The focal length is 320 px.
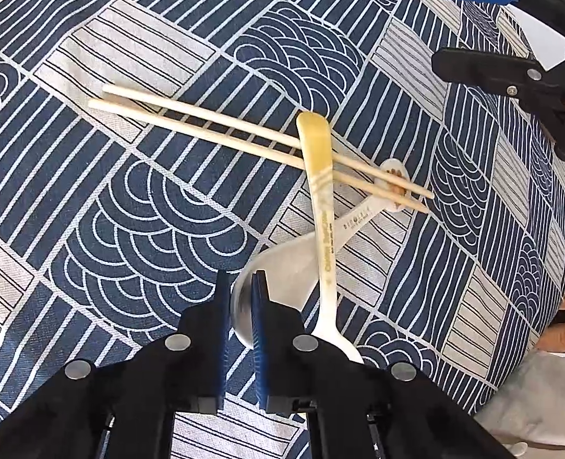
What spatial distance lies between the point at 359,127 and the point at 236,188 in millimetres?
87

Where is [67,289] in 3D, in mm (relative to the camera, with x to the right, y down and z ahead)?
(-91, 28, 114)

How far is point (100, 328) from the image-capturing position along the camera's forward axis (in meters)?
0.12

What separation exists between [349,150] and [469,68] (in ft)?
0.27

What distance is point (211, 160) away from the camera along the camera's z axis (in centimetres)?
14.4

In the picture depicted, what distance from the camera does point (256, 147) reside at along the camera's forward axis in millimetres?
152

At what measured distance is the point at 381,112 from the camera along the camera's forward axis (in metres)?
0.19

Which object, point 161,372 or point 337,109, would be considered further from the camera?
point 337,109

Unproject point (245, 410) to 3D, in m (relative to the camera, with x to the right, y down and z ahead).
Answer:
(-0.015, 0.088, 0.138)

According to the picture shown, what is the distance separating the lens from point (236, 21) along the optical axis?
15.9cm

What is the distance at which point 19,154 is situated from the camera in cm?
10.8

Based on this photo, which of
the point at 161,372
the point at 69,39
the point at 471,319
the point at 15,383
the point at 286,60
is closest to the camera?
the point at 161,372

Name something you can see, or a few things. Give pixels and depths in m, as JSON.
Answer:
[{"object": "white spoon", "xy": [281, 274], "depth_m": 0.144}]

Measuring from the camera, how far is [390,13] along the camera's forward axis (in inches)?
8.50

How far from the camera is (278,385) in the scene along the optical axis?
0.07 meters

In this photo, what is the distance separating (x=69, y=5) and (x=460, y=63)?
0.684 ft

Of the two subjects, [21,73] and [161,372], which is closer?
[161,372]

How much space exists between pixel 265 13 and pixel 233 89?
0.217 feet
